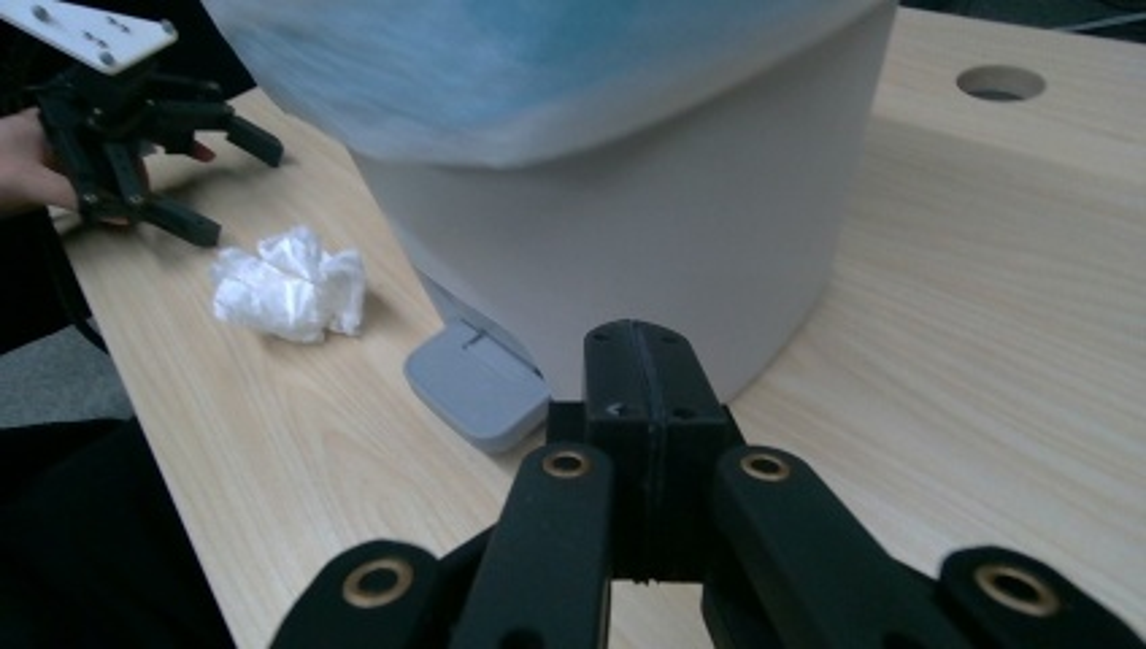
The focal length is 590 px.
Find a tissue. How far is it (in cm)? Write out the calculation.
Pixel: (287, 290)
Edge pixels: (287, 231), (287, 339)
Apparent size = 339 - 231 = 108 px
Physical size ≈ 5.6 cm
Distance = focal length * physical size / apparent size = 590 * 5.6 / 108 = 30.6 cm
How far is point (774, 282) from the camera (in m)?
0.220
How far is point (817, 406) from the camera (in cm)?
24.4
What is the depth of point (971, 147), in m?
0.340
